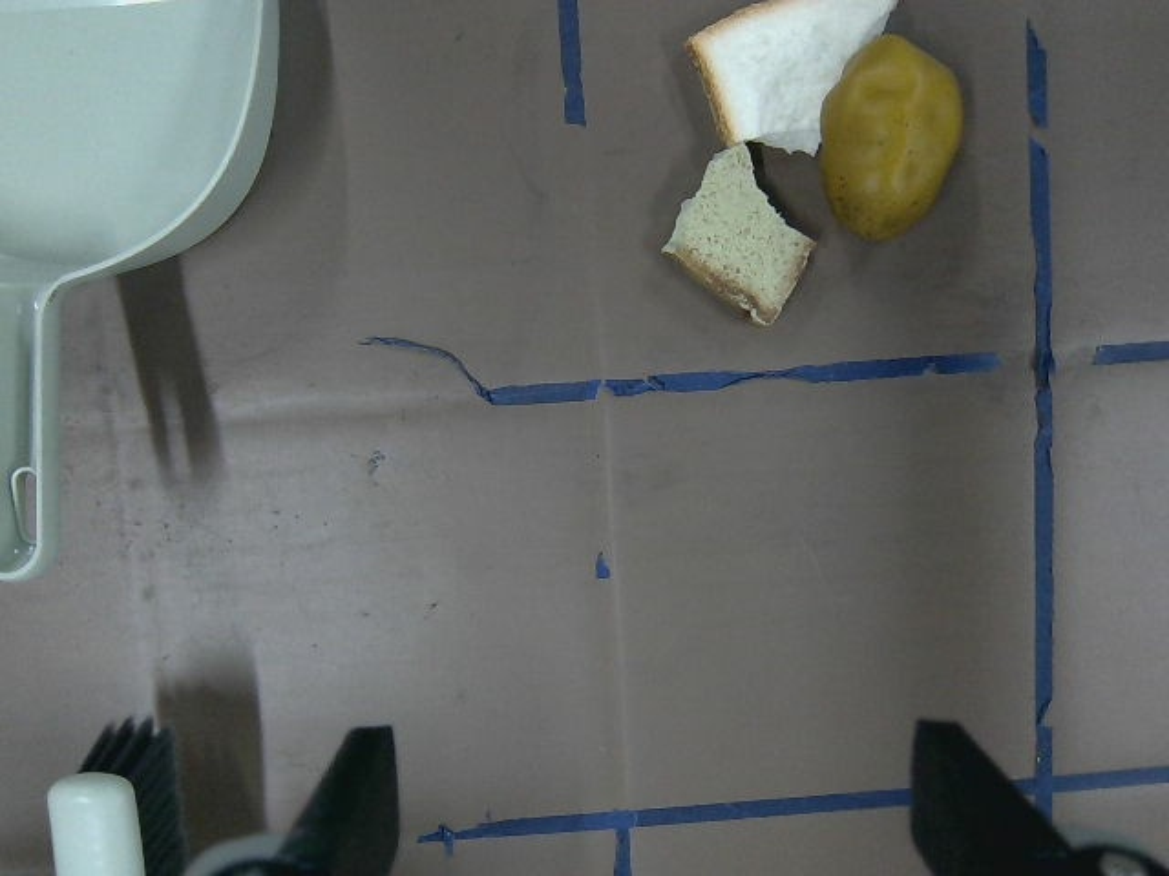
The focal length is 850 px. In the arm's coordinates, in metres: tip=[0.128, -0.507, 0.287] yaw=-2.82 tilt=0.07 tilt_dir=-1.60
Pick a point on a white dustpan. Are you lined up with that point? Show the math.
White dustpan: at (136, 104)
Spot straight below the gripper: (599, 522)
Error right in the picture ≈ -0.228 m
Error up in the picture ≈ 0.220 m
Picture right, in the arm's axes = (cos(yaw), sin(yaw)) = (cos(-2.82), sin(-2.82)) = (-0.949, -0.316)
Picture up, in the arm's axes = (-sin(yaw), cos(yaw)) = (0.316, -0.949)
Move = error right × picture right + error up × picture up = -0.228 × (-0.949, -0.316) + 0.220 × (0.316, -0.949) = (0.286, -0.137) m
Goal = tip + move = (0.128, -0.507) + (0.286, -0.137) = (0.414, -0.644) m
Length of the move = √(0.286² + (-0.137)²) = 0.317 m
Lined up (within 0.02 m)? 0.317 ≥ 0.02, so no
